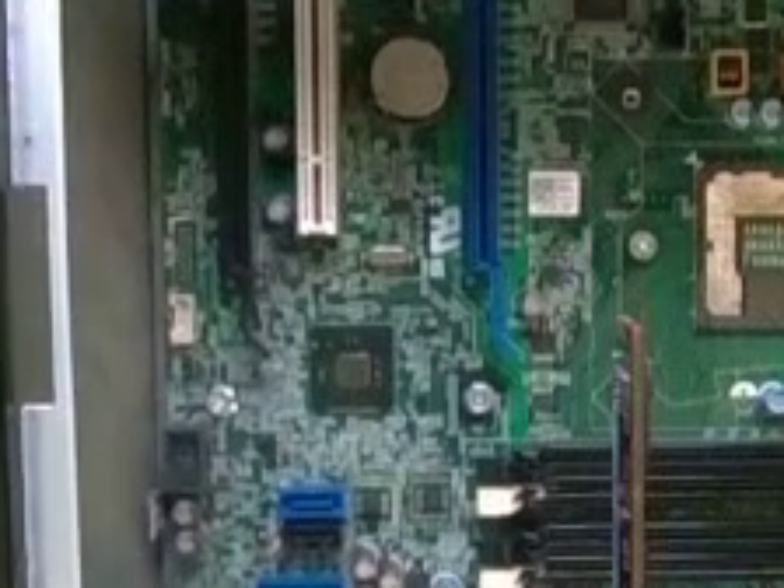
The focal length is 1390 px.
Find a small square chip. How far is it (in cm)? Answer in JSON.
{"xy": [355, 358], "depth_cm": 35.7}
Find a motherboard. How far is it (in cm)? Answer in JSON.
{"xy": [533, 64], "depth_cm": 35.2}
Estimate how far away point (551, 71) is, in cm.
35.2
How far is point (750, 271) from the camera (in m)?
0.36
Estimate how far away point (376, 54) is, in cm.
34.8
